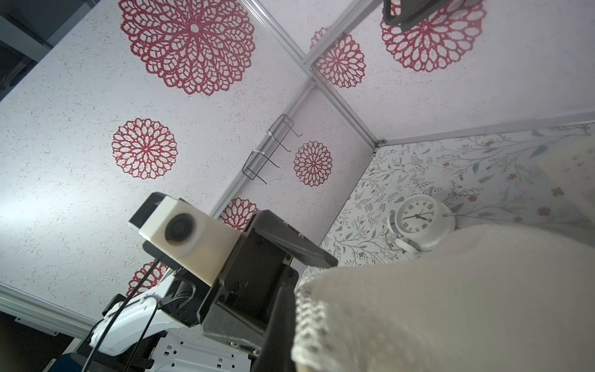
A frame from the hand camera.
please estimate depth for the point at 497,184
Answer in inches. about 16.8 in
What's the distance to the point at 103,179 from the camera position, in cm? about 59.8 cm
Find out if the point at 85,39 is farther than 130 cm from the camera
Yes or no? no
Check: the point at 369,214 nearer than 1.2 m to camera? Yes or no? yes
